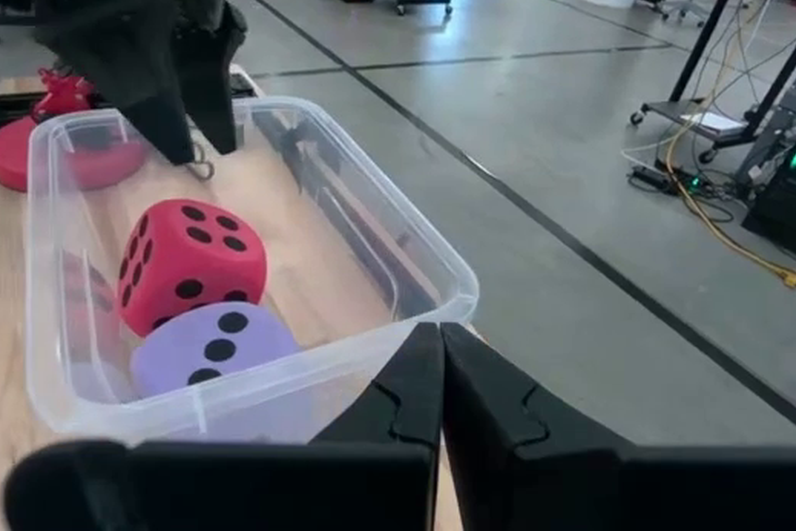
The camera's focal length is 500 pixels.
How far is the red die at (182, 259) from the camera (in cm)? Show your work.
Actual size ≈ 9.6 cm
Edges: (120, 277), (258, 238)
Size in the image = sqrt((258 - 120)^2 + (277 - 238)^2) = 143 px
Distance = focal length * actual size / size in the image = 500 * 9.6 / 143 = 33.6 cm
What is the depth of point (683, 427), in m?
1.418
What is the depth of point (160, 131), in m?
0.246
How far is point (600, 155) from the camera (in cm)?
272.3
